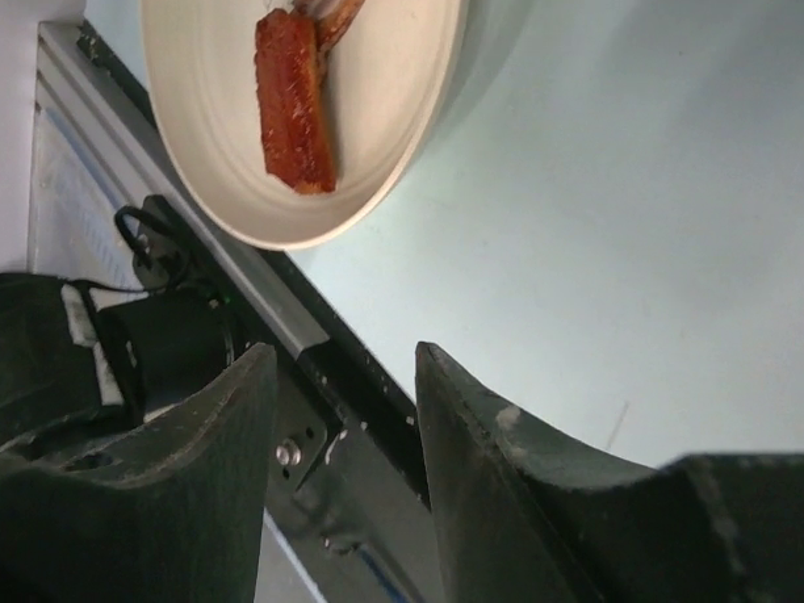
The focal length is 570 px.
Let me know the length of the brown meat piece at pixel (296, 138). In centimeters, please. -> Roughly 7.3 cm.
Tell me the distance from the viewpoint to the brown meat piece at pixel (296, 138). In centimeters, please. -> 23.2 cm, roughly.
